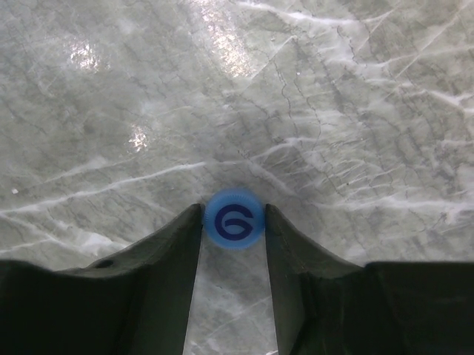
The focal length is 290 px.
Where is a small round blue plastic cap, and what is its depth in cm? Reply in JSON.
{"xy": [234, 217], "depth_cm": 14.4}
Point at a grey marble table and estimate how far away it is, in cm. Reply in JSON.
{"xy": [333, 111], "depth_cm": 14.0}
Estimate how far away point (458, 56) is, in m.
0.134
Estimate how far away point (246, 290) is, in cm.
16.4
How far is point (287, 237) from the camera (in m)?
0.099
